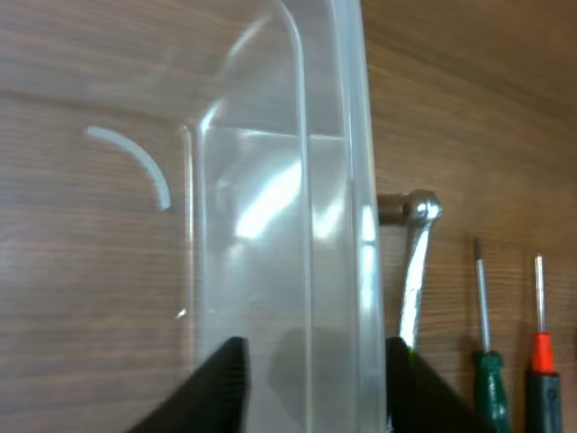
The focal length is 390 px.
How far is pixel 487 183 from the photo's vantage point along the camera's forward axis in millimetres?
239

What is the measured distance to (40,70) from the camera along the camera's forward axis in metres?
0.14

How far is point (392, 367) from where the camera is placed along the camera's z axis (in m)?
0.08

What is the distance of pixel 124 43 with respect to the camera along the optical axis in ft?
0.51

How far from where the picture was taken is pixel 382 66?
211 millimetres

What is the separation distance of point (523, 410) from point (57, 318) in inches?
10.19

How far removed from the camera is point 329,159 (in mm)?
188

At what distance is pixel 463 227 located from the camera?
0.742 ft

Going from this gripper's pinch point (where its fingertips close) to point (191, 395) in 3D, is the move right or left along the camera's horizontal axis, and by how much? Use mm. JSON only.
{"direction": "left", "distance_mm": 23}

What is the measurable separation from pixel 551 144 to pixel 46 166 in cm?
31.0

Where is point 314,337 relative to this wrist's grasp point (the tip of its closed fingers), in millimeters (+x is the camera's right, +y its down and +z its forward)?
(5, 20, 79)

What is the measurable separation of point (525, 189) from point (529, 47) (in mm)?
108

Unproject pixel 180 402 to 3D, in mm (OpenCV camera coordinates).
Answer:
(-17, 30, 64)

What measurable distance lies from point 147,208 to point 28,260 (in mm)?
41

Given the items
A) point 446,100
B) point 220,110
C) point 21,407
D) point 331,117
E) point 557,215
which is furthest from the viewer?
point 557,215

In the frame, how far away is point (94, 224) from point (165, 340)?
51mm

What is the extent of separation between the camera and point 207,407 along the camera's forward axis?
65 mm

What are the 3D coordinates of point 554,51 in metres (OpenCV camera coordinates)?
(0.208, -0.129, 0.286)

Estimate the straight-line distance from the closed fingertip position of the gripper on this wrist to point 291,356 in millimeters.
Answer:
79

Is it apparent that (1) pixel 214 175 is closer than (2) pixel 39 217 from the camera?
No

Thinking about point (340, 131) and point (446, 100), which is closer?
point (340, 131)

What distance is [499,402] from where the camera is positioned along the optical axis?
0.20 metres

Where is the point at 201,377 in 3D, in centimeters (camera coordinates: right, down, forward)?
(-1.6, 2.9, 7.3)

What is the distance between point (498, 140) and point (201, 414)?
0.25 m

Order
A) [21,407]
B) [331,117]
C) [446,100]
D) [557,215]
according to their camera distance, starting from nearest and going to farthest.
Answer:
[21,407]
[331,117]
[446,100]
[557,215]

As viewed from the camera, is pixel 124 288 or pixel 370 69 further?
pixel 370 69

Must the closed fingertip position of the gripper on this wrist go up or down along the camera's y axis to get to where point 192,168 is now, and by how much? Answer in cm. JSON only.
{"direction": "up", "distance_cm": 5.3}
